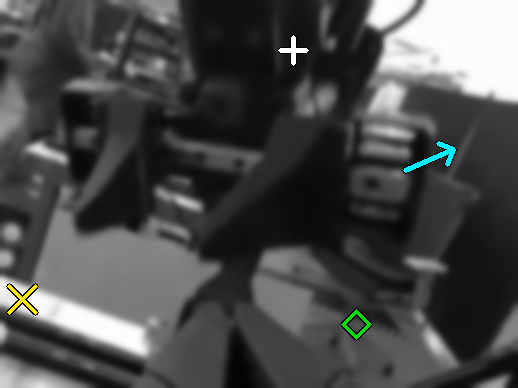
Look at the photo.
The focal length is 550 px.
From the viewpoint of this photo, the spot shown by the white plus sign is 0.268 m away.
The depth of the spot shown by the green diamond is 3.389 m.
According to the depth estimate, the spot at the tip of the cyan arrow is 4.182 m from the camera.
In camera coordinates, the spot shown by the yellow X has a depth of 0.731 m.
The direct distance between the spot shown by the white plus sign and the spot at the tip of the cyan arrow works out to 4.149 m.
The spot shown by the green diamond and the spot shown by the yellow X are 2.887 m apart.
